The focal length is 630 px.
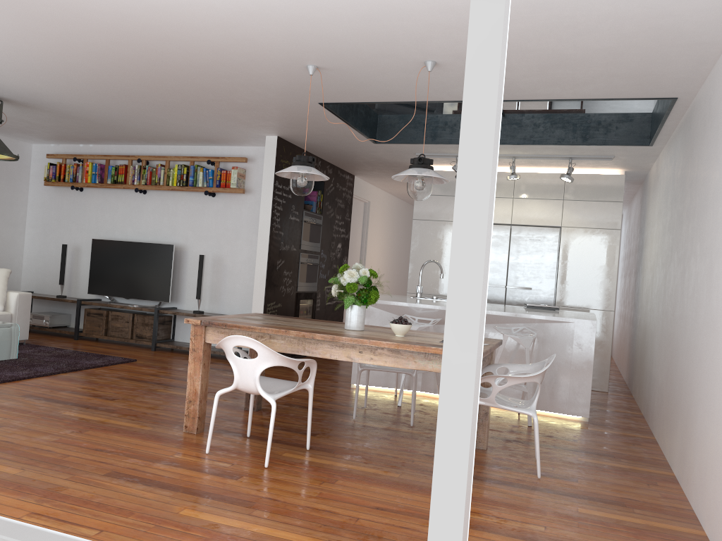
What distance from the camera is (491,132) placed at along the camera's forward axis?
1.56 metres

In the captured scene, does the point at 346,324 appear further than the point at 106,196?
No

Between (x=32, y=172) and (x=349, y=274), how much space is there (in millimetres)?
6419

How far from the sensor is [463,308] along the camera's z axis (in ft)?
5.15

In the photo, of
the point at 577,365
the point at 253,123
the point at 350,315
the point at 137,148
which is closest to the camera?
the point at 350,315

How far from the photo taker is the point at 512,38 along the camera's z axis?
3537mm

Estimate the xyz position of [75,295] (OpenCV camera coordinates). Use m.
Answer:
(-3.76, 0.33, 8.21)

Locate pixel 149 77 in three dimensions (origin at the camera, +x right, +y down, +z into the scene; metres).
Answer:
(-1.65, -1.51, 4.90)

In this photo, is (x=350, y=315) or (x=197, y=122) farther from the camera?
(x=197, y=122)

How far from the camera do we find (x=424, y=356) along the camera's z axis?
354 cm

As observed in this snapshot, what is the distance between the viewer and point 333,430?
4.36m

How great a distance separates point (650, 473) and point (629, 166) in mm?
3943

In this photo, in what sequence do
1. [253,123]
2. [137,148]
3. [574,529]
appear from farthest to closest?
1. [137,148]
2. [253,123]
3. [574,529]

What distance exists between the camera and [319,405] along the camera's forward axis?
5132mm

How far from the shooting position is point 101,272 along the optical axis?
785 cm

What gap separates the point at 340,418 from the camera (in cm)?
473

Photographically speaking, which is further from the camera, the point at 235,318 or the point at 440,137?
the point at 440,137

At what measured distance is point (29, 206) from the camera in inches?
335

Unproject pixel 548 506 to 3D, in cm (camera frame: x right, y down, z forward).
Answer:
(96, 121, 320)

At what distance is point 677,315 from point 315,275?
4.55 metres

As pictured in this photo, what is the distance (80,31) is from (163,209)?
3.96 meters

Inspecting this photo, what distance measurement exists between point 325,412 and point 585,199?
13.4 ft

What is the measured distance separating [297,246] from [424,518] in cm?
481
